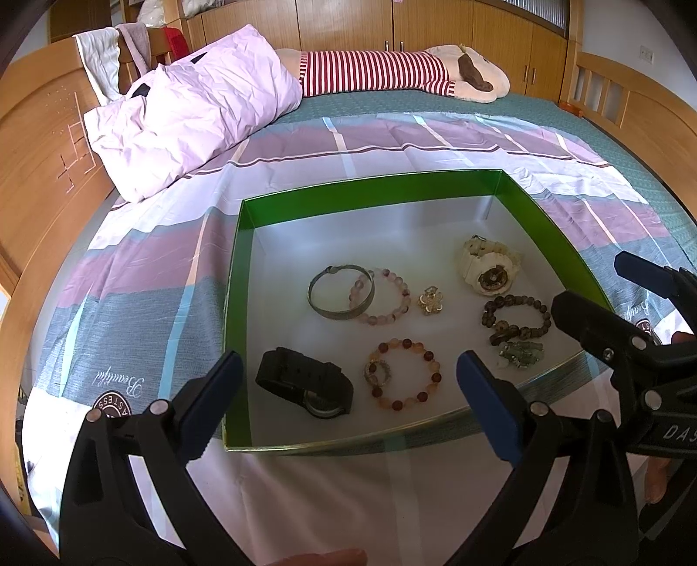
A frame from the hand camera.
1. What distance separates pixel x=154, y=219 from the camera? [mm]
343
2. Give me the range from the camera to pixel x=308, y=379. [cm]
13.6
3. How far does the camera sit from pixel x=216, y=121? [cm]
41.6
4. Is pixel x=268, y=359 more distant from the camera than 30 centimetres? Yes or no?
no
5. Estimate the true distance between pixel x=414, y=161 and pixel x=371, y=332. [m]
0.304
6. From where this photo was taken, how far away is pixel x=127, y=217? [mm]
359
